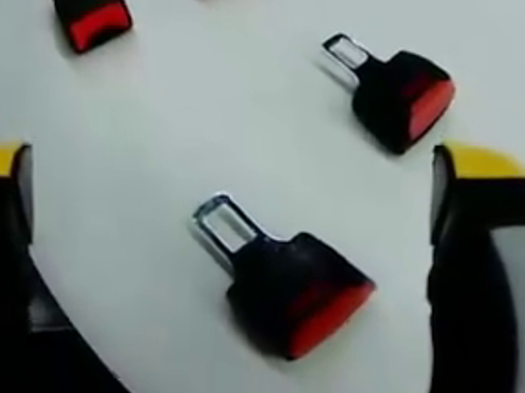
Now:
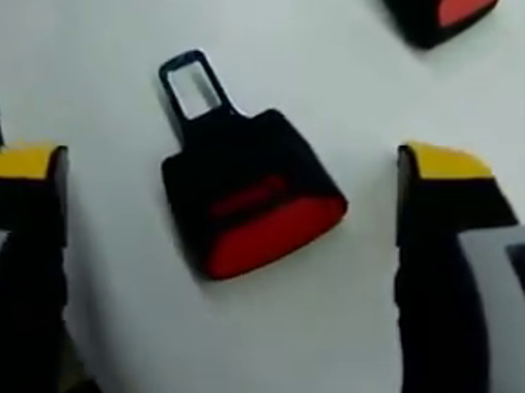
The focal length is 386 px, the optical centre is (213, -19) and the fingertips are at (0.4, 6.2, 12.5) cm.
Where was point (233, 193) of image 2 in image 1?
[296, 300]
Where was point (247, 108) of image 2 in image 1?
[280, 234]
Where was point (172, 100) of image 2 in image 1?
[214, 240]
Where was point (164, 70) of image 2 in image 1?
[198, 216]
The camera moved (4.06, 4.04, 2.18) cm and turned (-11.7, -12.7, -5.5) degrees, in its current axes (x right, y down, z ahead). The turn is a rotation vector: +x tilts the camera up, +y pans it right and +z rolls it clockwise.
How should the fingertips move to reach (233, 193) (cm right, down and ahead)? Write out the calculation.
Same point in image 1: (296, 300)
Lens distortion: too large to triangulate
Depth ≈ 10.1 cm
Right of the camera ≈ 0.6 cm
Down from the camera ≈ 6.3 cm
Offset = (right, down, depth) − fingertips = (0.6, 6.3, 10.1) − (0.4, 6.2, 12.5) = (0.2, 0.1, -2.4) cm
Would the fingertips close on that exact spot? yes
